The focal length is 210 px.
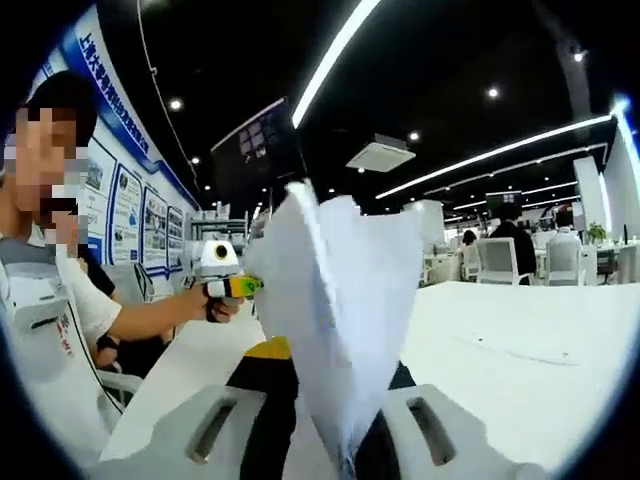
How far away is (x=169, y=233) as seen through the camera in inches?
118.29

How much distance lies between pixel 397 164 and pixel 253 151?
10.868 ft

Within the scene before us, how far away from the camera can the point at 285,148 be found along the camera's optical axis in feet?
2.612

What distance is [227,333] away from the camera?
468mm

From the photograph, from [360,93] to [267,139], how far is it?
2157 mm

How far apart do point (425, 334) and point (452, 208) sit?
7034mm

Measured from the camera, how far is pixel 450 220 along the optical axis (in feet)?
19.803

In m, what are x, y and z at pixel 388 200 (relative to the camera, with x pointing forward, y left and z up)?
(5.960, -2.022, 1.264)

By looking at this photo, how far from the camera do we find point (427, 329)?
42.1 cm

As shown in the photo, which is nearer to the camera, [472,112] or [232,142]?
[232,142]

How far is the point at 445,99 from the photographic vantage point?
201.5 cm

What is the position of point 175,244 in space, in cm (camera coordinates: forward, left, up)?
(330.3, 274.9, -3.1)

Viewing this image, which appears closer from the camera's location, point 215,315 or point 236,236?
point 215,315

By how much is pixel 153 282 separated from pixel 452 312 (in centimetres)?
319.6

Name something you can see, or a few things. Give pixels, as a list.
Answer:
- person [49,299]

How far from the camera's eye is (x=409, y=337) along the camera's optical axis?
0.398 meters

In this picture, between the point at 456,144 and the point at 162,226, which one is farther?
the point at 456,144

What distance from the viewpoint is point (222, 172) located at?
3.352 ft
